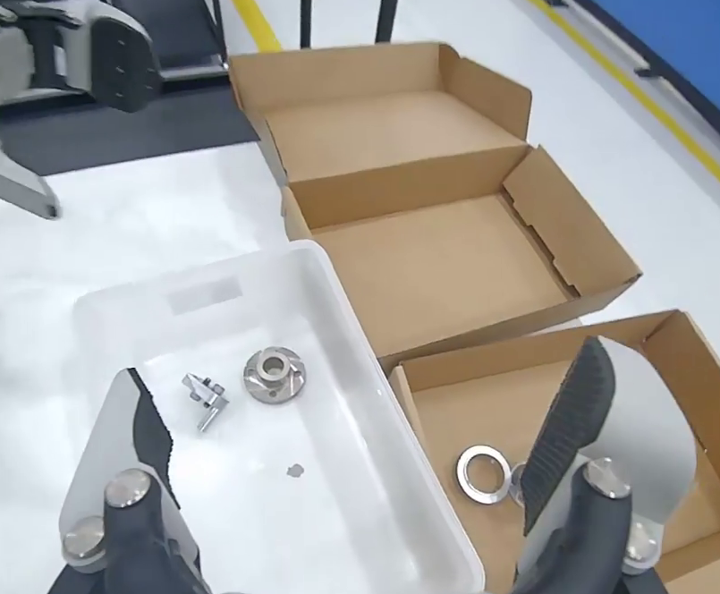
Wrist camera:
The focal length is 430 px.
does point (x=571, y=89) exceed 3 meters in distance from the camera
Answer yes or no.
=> No.
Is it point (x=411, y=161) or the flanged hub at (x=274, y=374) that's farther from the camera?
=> point (x=411, y=161)
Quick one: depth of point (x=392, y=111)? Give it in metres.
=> 0.588
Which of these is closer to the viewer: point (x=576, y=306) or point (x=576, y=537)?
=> point (x=576, y=537)
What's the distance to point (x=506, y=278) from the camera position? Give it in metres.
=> 0.478
